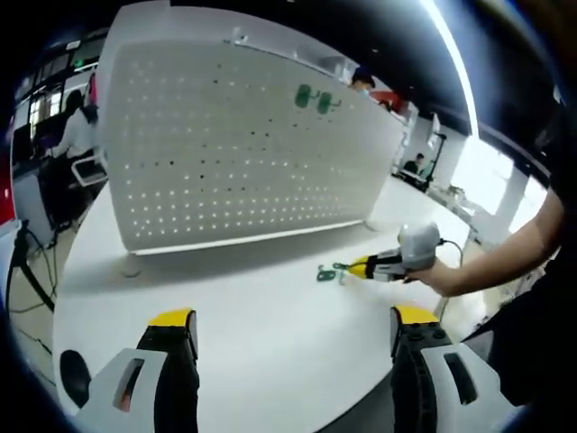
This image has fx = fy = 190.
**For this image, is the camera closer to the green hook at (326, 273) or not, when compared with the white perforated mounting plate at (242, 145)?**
No

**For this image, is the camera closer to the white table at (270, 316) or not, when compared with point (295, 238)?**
Yes

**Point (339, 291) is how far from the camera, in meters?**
Approx. 0.356 meters

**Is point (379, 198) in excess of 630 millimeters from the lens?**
Yes

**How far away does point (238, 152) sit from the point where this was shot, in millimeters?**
Approx. 296 millimeters

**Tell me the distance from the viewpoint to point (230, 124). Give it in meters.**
Approx. 0.261 meters

